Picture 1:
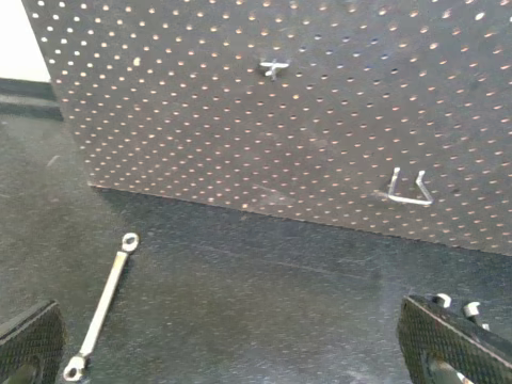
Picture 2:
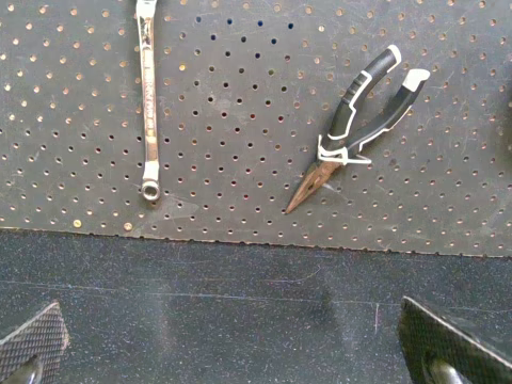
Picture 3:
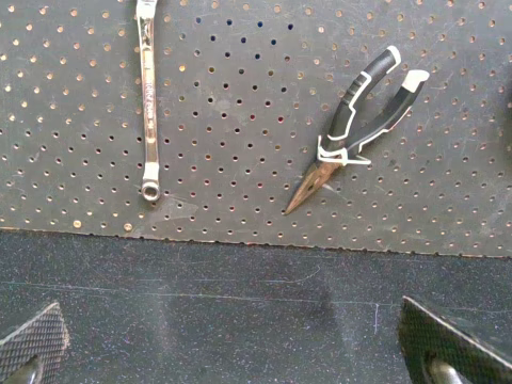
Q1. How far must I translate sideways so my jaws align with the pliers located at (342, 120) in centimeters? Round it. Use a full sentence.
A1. Centering the tool tip on the pliers located at (342, 120) calls for a sideways translation of 8 cm right.

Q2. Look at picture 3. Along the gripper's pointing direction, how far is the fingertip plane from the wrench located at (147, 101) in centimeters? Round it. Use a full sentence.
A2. The gripper's remaining advance to be level with the wrench located at (147, 101) is 23 cm.

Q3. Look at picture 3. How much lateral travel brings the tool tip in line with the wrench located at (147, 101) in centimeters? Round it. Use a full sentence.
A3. The lateral shift required before the jaws line up with the wrench located at (147, 101) is 8 cm left.

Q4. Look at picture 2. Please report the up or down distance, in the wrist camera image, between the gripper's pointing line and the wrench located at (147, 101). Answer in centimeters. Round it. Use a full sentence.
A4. In the eye-in-hand camera, the up/down gap between the gripper's aim and the wrench located at (147, 101) is 1 cm up.

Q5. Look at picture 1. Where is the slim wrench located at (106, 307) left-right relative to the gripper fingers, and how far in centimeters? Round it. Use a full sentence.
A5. I need to move sideways to line up with the slim wrench located at (106, 307), and the move is 17 cm left.

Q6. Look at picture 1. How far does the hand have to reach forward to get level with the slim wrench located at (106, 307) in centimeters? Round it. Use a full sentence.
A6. Along where the gripper points, the separation between its tips and the slim wrench located at (106, 307) is 25 cm.

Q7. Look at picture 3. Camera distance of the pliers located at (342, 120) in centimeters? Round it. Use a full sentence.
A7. The distance between the lens and the pliers located at (342, 120) is 28 cm.

